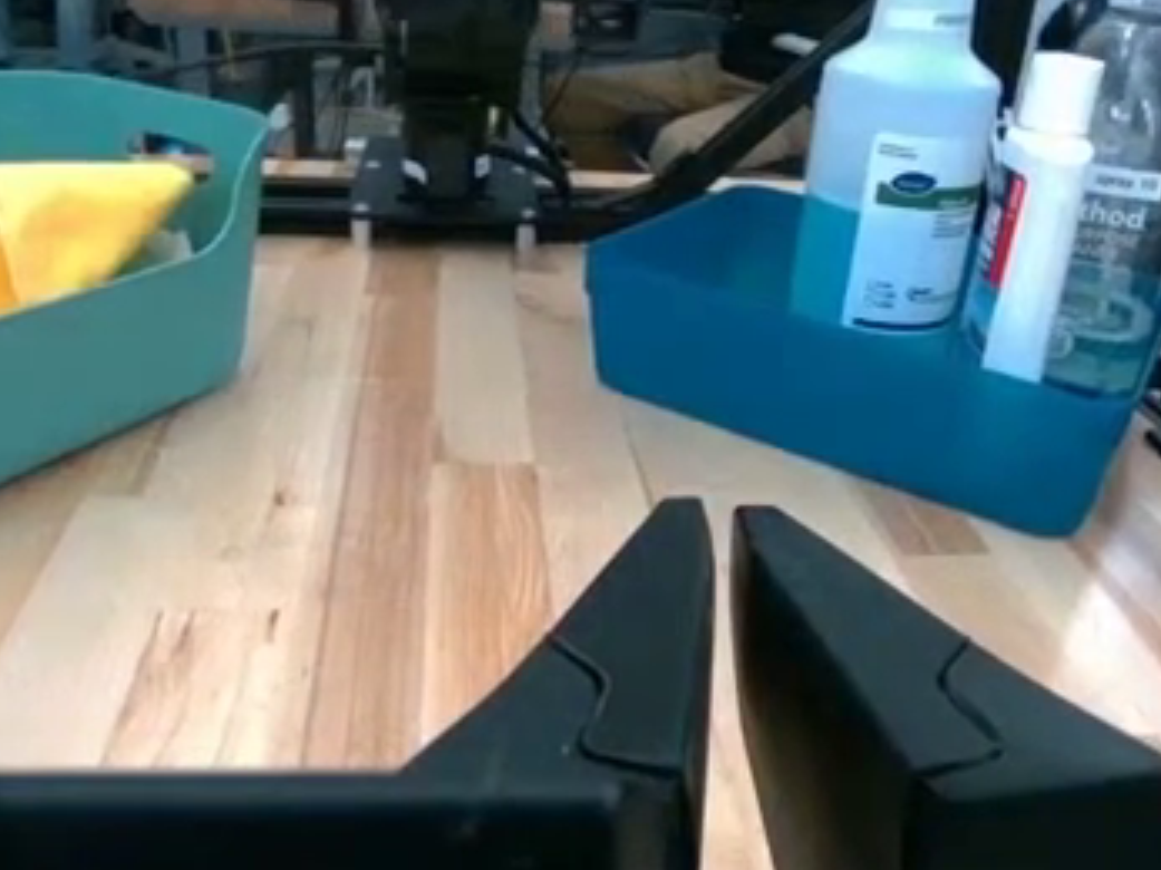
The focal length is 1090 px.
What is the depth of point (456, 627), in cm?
36.5
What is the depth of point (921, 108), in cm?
49.6
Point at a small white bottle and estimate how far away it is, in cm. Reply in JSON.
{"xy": [1042, 165], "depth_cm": 42.2}
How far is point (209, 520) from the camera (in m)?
0.41
